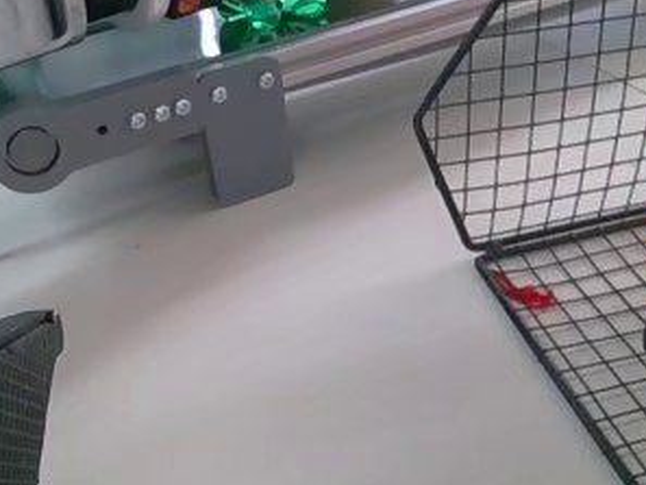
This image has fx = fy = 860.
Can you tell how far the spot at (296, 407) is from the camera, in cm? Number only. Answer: 30.5
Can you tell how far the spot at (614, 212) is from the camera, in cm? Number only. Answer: 37.8
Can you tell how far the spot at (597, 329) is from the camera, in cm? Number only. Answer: 32.3
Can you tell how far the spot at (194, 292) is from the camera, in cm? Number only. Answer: 36.9
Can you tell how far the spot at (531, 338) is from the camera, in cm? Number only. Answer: 32.0
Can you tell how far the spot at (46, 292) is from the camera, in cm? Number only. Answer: 38.0
